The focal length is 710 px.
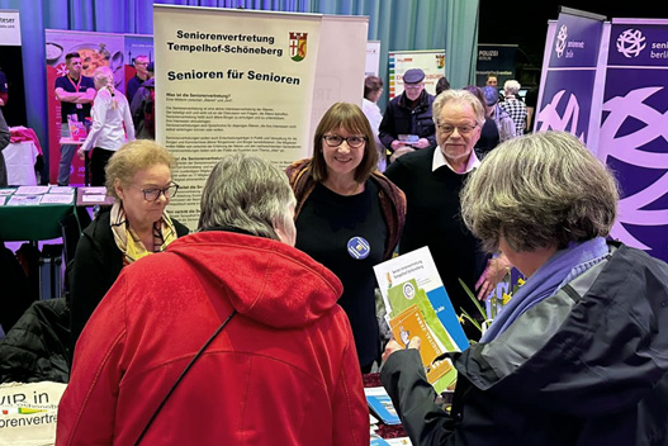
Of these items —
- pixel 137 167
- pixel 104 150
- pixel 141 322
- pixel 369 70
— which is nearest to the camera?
pixel 141 322

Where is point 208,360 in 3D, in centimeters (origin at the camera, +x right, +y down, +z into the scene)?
(-20, 22, 116)

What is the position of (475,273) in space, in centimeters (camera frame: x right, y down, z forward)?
(58, 20, 289)

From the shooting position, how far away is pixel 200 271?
1194mm

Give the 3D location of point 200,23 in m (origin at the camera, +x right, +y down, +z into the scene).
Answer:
(-0.58, -0.86, 3.13)

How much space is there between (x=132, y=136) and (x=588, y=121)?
16.7 feet

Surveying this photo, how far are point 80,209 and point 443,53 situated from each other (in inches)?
229

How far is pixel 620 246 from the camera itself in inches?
50.0

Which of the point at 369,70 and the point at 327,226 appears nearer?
the point at 327,226

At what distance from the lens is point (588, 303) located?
3.57 feet

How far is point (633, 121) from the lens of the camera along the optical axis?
13.0 feet

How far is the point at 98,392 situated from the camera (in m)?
1.19

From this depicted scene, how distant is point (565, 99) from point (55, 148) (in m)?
6.19

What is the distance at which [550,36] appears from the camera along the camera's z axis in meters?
4.08

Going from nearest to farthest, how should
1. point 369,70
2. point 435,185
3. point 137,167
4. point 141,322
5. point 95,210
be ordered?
point 141,322
point 137,167
point 435,185
point 95,210
point 369,70

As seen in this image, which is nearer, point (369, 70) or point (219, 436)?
point (219, 436)

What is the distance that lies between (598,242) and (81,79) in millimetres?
7824

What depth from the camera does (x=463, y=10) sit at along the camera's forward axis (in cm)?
939

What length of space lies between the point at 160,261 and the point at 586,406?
2.36ft

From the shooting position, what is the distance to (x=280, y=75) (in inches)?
131

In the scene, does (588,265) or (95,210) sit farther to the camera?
(95,210)

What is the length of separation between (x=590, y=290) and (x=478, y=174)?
30 cm

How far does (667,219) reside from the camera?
158 inches
